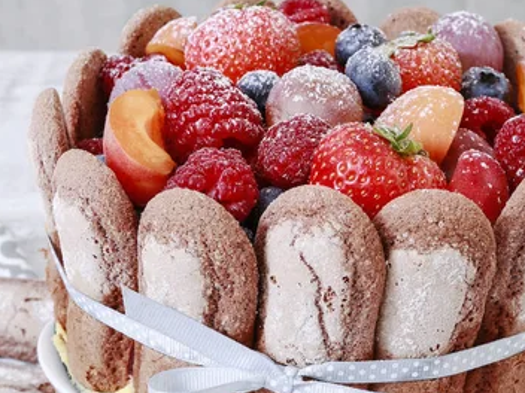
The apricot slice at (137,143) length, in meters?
0.038 m
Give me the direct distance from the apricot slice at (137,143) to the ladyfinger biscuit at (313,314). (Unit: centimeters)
8.7 cm
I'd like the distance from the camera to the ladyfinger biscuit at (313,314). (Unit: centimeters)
51.6 cm
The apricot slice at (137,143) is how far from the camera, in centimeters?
55.0 cm
